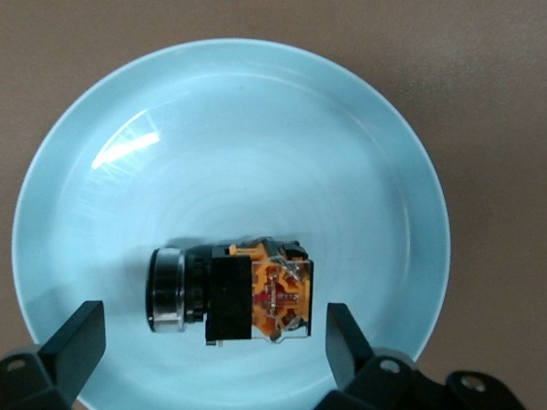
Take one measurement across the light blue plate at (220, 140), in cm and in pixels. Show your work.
Physical size ≈ 18.1 cm
Edge pixels: (15, 224), (447, 224)
Size in pixels = 447 − 15 = 432 px
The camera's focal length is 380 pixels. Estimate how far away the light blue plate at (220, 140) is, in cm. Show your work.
Depth = focal length × physical size ÷ size in pixels = 380 × 18.1 ÷ 432 = 15.9 cm
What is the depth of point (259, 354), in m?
0.18
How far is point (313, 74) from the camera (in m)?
0.15
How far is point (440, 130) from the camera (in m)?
0.17
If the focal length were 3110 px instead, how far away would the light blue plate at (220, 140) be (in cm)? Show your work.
Depth = focal length × physical size ÷ size in pixels = 3110 × 18.1 ÷ 432 = 130.3 cm
